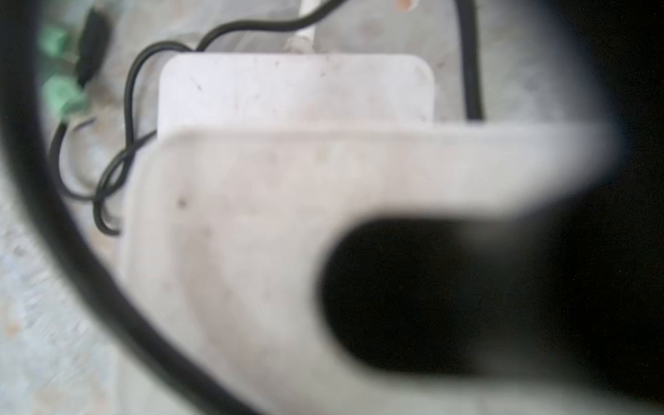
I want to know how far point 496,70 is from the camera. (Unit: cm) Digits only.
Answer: 12.7
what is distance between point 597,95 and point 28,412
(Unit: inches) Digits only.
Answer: 9.4
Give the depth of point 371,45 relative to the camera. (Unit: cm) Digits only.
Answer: 12.4
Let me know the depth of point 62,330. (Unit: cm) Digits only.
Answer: 10.3
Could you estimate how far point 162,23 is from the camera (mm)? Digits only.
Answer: 117
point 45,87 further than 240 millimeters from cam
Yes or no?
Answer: no
